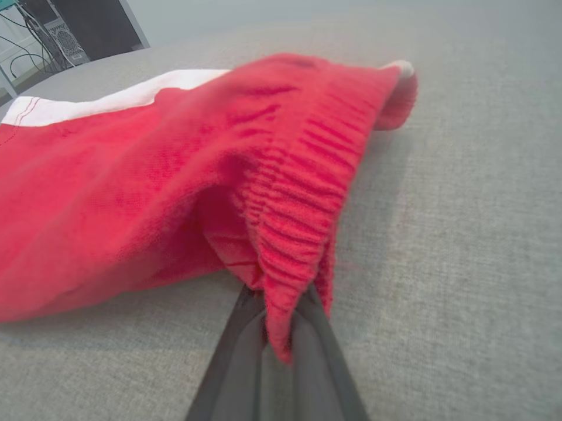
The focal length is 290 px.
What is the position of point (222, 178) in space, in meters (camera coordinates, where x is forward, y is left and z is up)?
(0.080, 0.016, 0.009)

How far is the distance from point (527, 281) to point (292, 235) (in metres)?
0.072

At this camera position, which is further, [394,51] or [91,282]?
[394,51]

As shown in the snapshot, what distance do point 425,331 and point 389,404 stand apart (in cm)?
2.2

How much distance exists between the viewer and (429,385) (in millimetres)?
77

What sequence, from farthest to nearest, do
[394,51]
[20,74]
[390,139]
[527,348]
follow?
[20,74]
[394,51]
[390,139]
[527,348]

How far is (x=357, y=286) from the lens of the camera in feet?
0.319

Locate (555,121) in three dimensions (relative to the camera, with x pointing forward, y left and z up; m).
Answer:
(0.120, -0.115, 0.037)

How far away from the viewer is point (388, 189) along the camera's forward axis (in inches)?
4.65

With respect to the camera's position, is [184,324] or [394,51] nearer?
[184,324]

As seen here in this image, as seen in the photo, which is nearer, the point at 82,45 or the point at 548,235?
the point at 548,235

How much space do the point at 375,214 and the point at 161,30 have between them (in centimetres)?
75.8

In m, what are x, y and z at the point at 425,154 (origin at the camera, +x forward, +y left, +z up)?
(0.125, -0.062, 0.024)

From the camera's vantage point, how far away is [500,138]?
0.395 feet

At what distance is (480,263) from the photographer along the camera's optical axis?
0.091 meters

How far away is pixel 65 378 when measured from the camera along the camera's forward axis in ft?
0.356

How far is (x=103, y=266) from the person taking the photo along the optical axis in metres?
0.089

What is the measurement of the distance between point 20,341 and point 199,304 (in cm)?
9.4

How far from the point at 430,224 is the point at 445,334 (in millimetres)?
37

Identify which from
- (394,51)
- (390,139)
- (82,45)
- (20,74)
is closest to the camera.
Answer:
(390,139)

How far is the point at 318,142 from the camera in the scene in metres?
0.077

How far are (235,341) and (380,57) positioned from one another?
0.199 m

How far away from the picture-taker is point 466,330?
82mm
